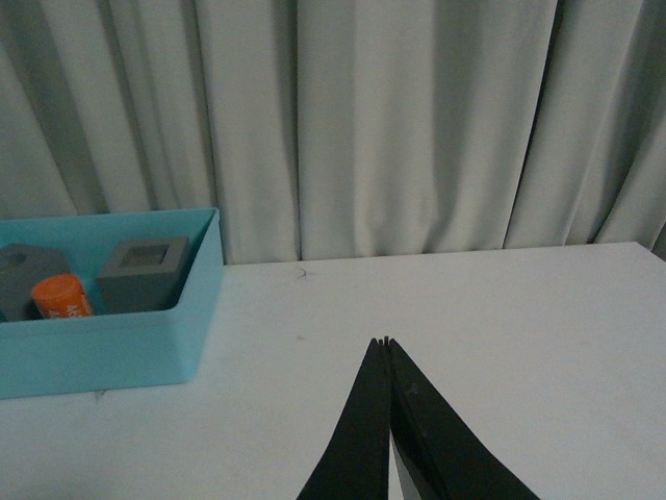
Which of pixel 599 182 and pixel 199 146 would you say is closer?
pixel 199 146

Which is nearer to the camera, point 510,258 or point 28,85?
point 28,85

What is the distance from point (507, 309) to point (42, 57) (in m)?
0.65

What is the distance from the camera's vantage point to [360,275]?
617mm

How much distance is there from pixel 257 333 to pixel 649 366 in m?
0.45

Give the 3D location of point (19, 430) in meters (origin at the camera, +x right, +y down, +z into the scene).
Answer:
(-0.305, 0.171, 0.399)

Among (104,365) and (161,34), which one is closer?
(104,365)

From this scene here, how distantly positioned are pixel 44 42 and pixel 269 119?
0.884 ft

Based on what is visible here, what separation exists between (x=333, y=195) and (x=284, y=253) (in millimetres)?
128

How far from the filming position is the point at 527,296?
567mm

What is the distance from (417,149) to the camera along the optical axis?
56.7 cm

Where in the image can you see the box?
(105, 345)

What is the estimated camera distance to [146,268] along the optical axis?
0.49 meters

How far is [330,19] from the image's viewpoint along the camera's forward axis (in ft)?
1.51

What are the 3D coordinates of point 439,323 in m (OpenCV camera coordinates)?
(0.135, 0.087, 0.525)

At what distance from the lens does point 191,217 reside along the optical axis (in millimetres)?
581

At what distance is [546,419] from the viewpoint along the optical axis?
0.40 meters

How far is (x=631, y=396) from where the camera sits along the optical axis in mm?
422
